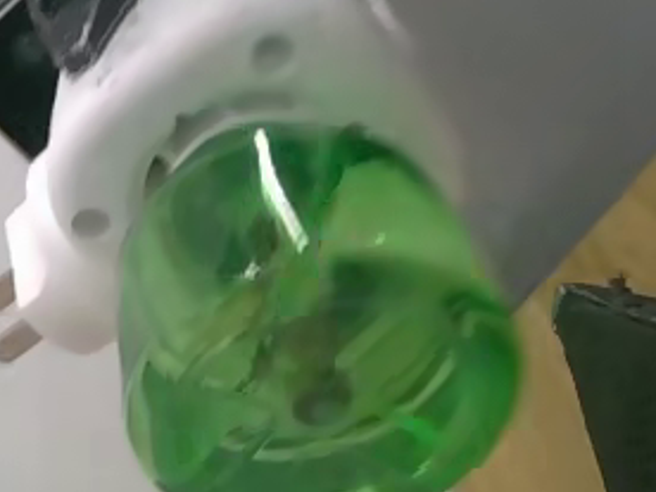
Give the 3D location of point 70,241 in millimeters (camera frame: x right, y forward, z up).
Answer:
(-38, 133, 1)

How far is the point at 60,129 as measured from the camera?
12.7cm

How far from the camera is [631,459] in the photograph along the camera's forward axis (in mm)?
96

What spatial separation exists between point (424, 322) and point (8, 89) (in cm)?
14.4

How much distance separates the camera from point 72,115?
0.125 m

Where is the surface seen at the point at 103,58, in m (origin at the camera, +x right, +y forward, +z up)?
(-0.031, 0.127, 0.026)

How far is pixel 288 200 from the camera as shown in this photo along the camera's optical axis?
10.5 cm

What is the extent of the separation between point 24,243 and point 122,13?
4.0 cm

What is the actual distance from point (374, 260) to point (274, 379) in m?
0.018

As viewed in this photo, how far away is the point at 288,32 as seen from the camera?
11.8cm

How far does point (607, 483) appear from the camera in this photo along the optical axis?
0.332ft

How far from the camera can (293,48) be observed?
0.393ft

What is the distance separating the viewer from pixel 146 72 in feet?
0.391

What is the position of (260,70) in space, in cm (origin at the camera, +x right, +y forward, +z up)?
(-0.9, 12.0, 2.2)

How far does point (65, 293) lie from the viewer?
13.9 cm
